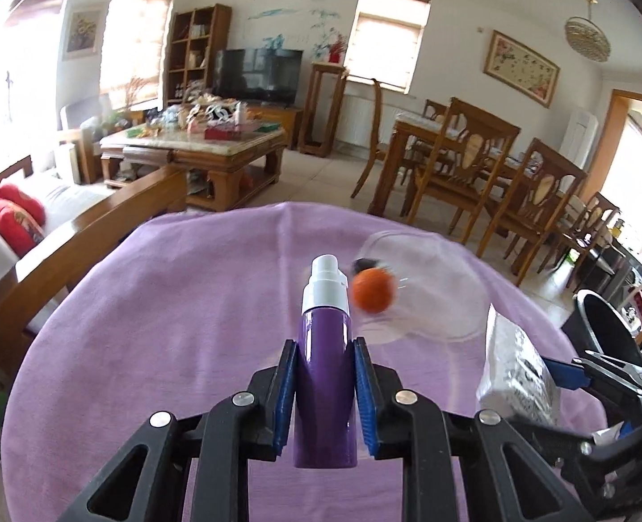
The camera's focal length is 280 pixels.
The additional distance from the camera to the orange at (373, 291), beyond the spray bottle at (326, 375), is 4.9 in.
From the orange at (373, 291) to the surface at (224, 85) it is 148.2 in.
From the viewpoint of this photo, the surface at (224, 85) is 113.9 in away.
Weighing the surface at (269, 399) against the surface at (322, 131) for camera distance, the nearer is the surface at (269, 399).
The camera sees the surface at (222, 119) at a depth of 68.9 in.
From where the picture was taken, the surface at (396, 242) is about 12.9 in away.
